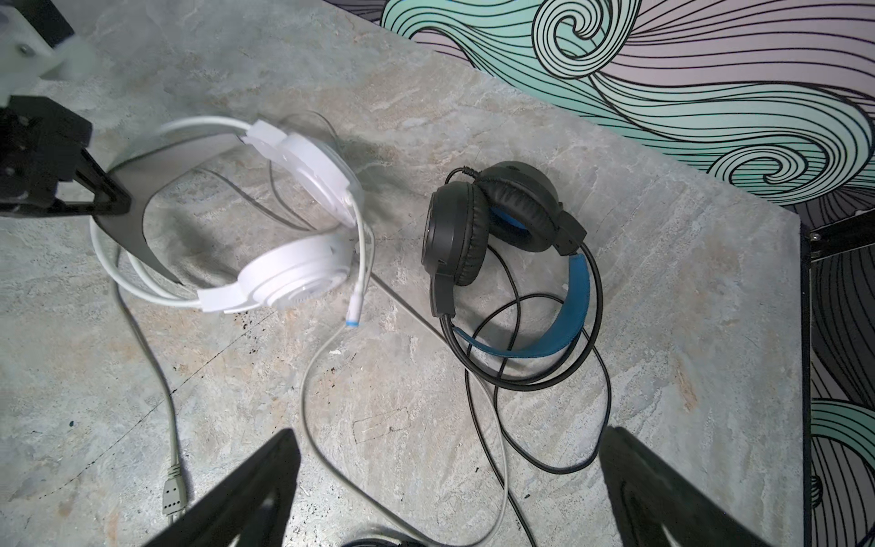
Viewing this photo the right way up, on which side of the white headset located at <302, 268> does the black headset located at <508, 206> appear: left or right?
right
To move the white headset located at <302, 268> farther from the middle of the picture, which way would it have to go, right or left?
left
